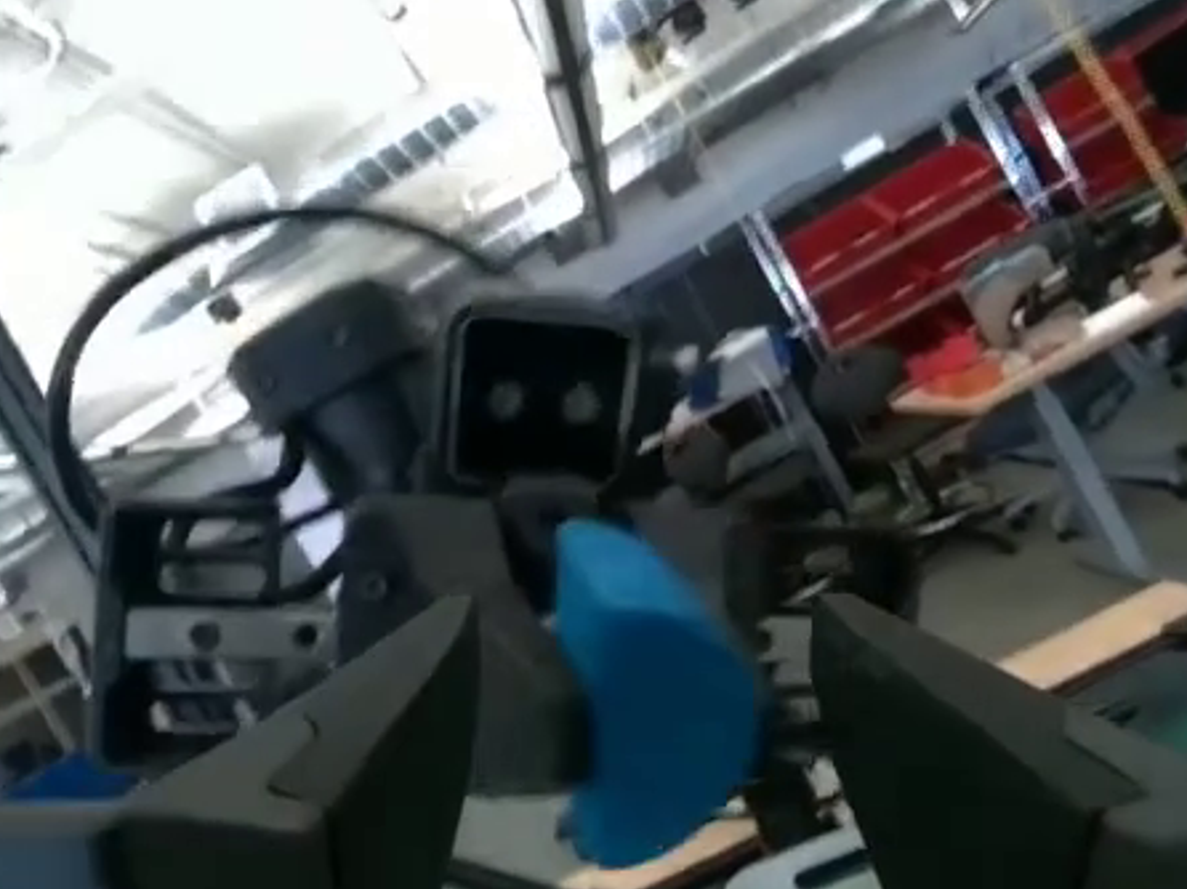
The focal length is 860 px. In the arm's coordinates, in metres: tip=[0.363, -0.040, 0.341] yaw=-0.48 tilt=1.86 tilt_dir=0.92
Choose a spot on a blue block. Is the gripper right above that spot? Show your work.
Blue block: at (642, 674)
Where the gripper would land: (648, 637)
Error right in the picture ≈ -0.003 m
Error up in the picture ≈ 0.001 m
Picture right, in the arm's axes = (cos(yaw), sin(yaw)) = (cos(-0.48), sin(-0.48)) = (0.887, -0.462)
Picture up, in the arm's axes = (-sin(yaw), cos(yaw)) = (0.462, 0.887)
Move = error right * picture right + error up * picture up = -0.003 * (0.887, -0.462) + 0.001 * (0.462, 0.887) = (-0.002, 0.002) m
Goal = tip + move = (0.363, -0.040) + (-0.002, 0.002) = (0.361, -0.038) m
Length of the move = sqrt((-0.002)^2 + 0.002^2) = 0.003 m
Lined up (within 0.02 m)? 0.003 < 0.02, so yes
